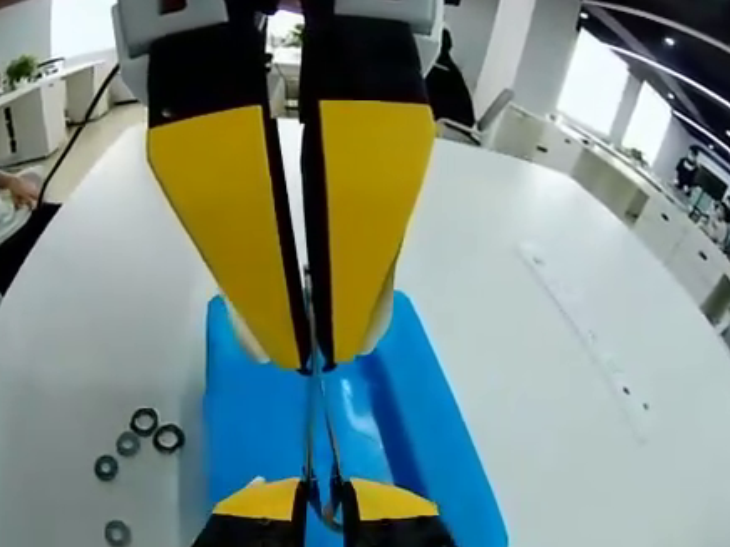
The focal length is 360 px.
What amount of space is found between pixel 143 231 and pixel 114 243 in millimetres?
32

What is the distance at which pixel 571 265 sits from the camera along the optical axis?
0.452 meters

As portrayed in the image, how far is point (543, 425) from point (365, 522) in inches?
8.49

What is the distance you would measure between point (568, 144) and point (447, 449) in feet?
10.678

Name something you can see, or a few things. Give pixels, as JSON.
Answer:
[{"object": "thin metal tweezers", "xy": [320, 414]}]

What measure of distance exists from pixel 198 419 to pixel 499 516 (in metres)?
0.171

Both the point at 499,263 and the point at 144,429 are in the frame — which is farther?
the point at 499,263

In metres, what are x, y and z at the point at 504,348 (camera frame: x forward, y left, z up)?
(0.285, -0.122, -0.062)

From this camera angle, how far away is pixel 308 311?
0.065 metres

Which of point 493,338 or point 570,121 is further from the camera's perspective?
point 570,121

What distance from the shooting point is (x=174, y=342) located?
21.6 cm

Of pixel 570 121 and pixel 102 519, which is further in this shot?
pixel 570 121

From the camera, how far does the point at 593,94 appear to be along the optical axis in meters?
3.666

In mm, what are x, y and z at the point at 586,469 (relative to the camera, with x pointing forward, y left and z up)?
(202, -177, -141)

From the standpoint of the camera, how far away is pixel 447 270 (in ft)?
1.168

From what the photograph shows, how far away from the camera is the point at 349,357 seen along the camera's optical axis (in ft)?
0.205

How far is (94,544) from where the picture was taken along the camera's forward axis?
9.8cm

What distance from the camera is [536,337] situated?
0.308 m
